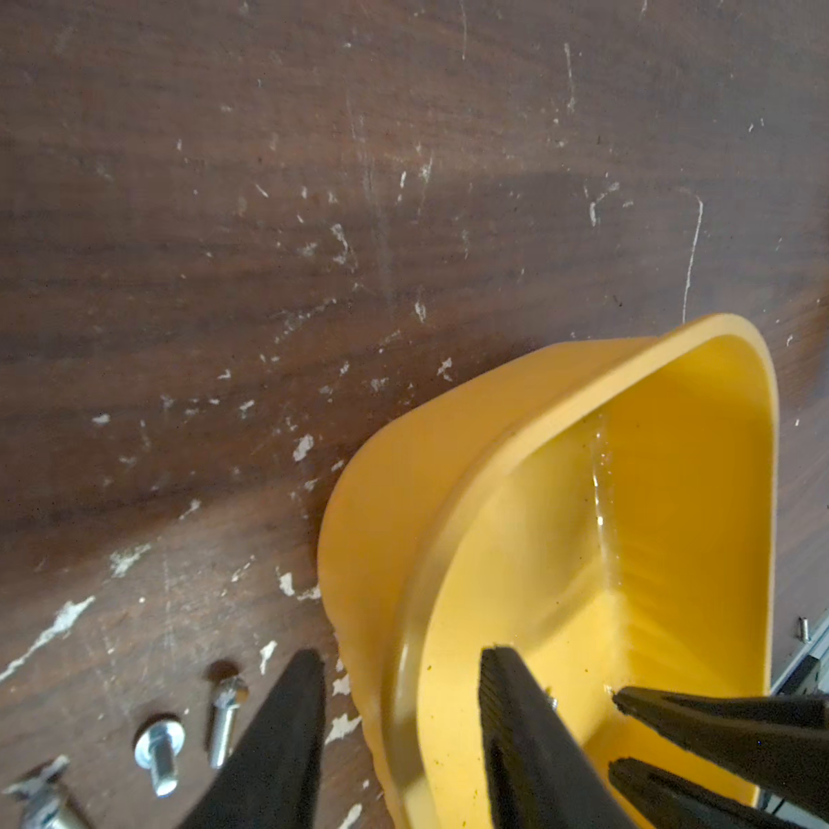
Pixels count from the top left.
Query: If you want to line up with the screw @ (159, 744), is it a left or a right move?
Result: Left.
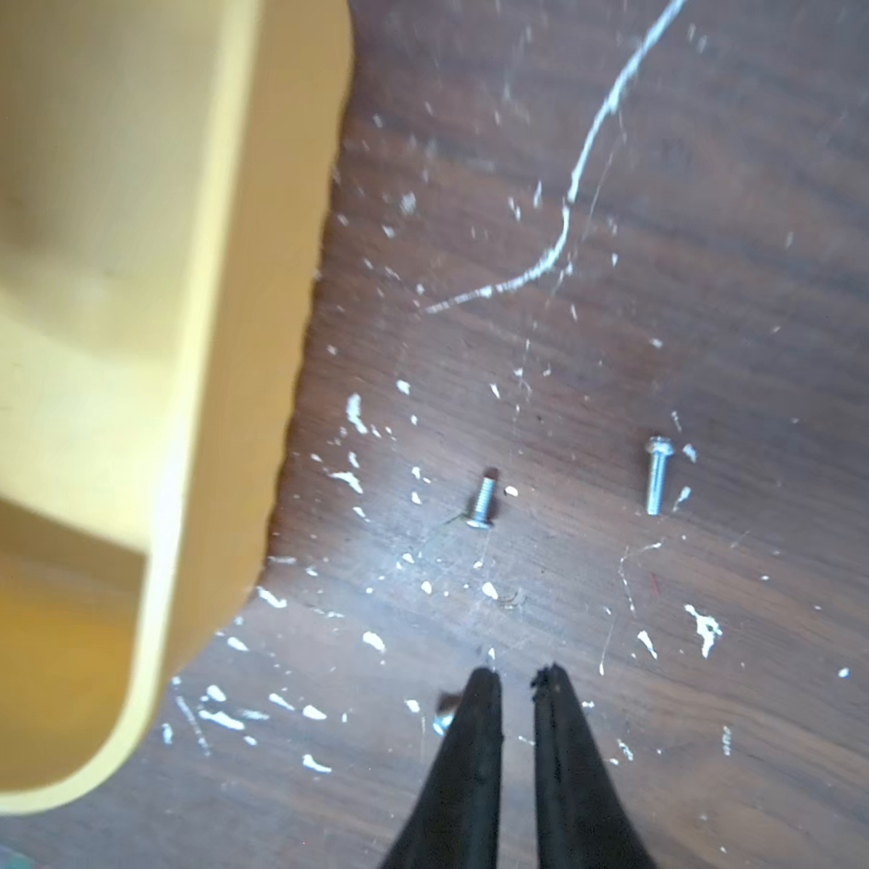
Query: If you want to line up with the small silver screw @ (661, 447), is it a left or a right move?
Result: Right.
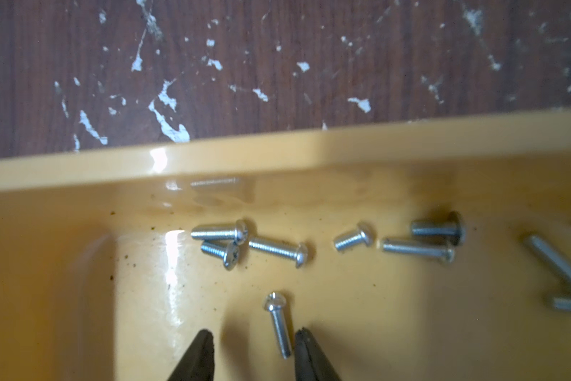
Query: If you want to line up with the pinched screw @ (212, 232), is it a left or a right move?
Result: Left.
